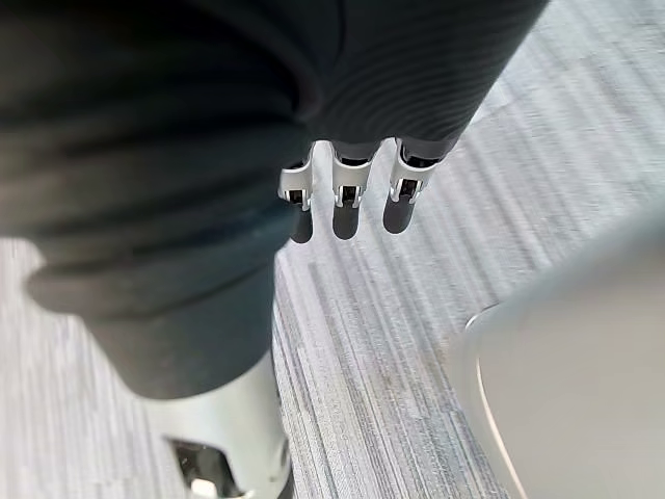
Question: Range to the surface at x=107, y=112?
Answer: 3.7 cm

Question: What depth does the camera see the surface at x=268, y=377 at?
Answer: 7.1 cm

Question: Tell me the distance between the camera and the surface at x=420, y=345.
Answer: 56.4 cm

